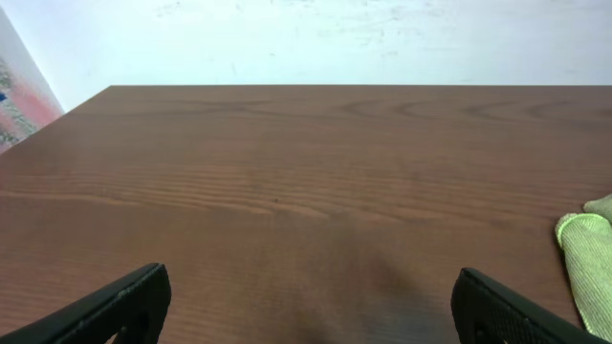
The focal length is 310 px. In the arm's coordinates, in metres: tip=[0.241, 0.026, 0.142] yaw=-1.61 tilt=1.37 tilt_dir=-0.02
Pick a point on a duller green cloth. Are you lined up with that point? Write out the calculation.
Duller green cloth: at (583, 229)
Where the gripper would land if lowered straight down: below the image
Gap right in the image ≈ 0.237 m
Gap up in the image ≈ 0.132 m
Image right, in the arm's axes = (cos(yaw), sin(yaw)) = (cos(-1.61), sin(-1.61)) = (-0.039, -0.999)
Image up, in the arm's axes = (-sin(yaw), cos(yaw)) = (0.999, -0.039)
Move = gap right × image right + gap up × image up = 0.237 × (-0.039, -0.999) + 0.132 × (0.999, -0.039) = (0.123, -0.242) m
New position = tip + move = (0.241, 0.026) + (0.123, -0.242) = (0.364, -0.216) m
Length of the move = √(0.123² + (-0.242)²) = 0.271 m
Lined up (within 0.02 m)? 0.271 ≥ 0.02, so no
